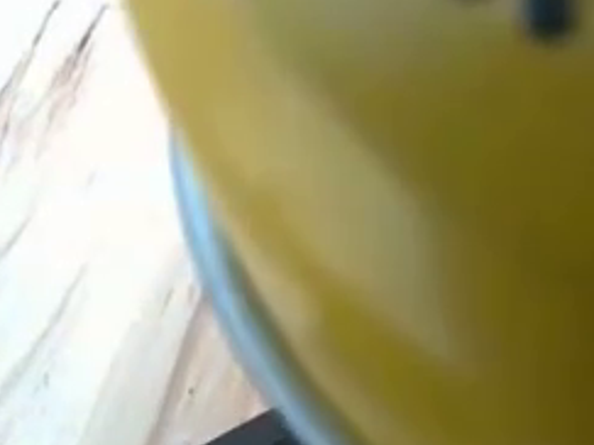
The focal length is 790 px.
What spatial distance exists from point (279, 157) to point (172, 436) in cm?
9.0

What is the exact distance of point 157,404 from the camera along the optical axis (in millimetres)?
133

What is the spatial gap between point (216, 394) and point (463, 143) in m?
0.096

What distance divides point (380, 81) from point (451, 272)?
1.2 cm

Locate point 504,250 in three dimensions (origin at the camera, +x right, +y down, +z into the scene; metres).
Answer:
(0.011, 0.001, 0.041)

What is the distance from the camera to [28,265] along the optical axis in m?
0.152

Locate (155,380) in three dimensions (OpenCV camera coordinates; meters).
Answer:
(-0.022, 0.026, 0.135)

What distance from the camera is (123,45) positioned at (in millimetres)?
178

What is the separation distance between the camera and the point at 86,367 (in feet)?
0.456

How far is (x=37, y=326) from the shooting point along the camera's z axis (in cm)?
14.5

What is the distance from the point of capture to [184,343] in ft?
0.453

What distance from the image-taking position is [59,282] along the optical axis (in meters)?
0.149

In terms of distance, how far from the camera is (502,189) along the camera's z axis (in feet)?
0.140

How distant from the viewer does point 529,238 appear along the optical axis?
41 mm

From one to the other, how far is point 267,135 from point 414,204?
1.1 cm

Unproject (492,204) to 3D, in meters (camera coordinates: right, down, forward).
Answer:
(0.011, -0.001, 0.042)
